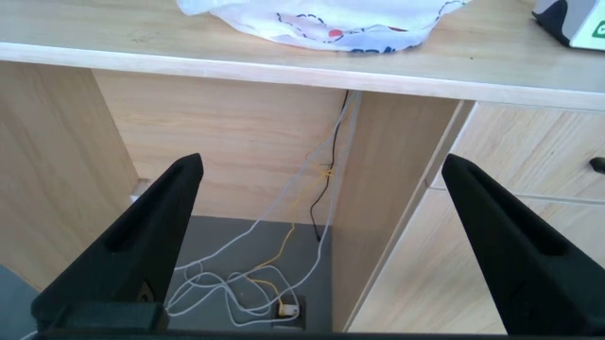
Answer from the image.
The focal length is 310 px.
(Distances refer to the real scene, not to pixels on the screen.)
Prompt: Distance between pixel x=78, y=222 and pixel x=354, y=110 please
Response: 800 millimetres

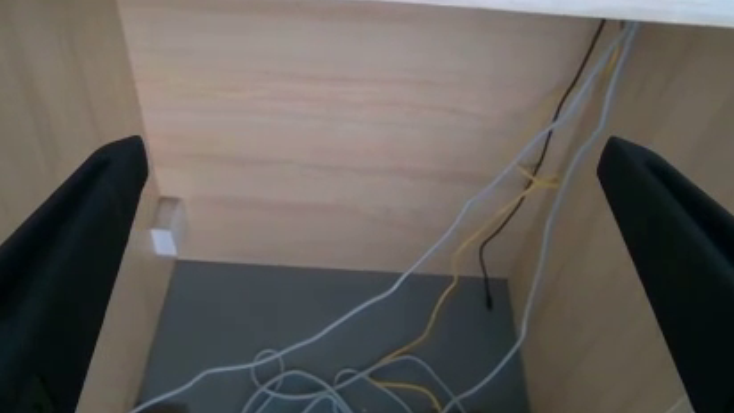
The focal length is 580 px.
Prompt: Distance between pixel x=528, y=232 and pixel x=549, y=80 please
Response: 344 millimetres

